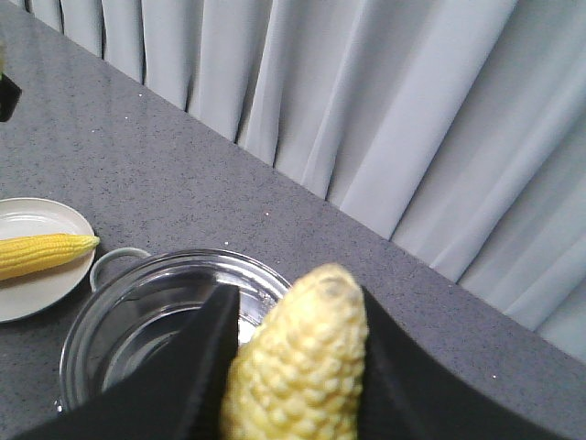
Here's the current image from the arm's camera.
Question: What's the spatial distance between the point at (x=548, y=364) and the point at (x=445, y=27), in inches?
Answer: Roughly 18.8 in.

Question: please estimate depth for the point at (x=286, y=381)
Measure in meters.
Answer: Roughly 0.091 m.

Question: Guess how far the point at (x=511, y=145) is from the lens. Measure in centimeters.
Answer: Roughly 58.2 cm.

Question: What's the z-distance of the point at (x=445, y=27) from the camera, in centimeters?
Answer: Roughly 53.2 cm.

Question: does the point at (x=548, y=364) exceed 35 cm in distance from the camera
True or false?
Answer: True.

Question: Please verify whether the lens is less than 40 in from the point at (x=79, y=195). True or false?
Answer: True.

